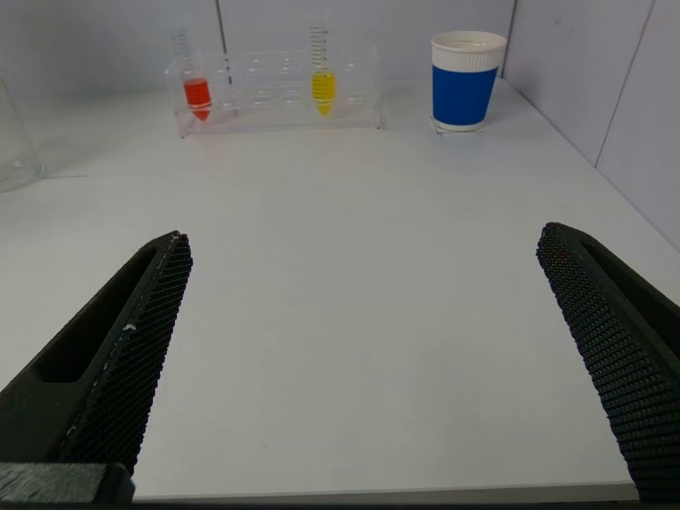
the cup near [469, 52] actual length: 10.9 centimeters
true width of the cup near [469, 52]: 6.3 centimeters
